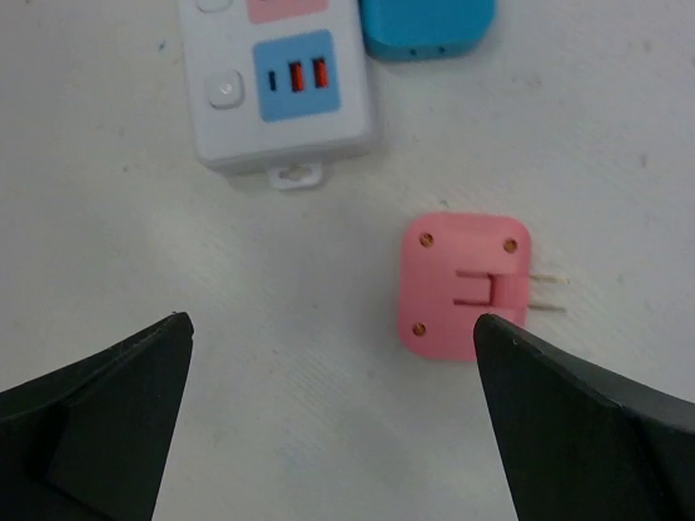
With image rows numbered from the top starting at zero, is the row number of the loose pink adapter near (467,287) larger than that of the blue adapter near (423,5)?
yes
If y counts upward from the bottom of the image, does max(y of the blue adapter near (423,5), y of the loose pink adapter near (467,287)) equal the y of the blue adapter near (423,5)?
yes
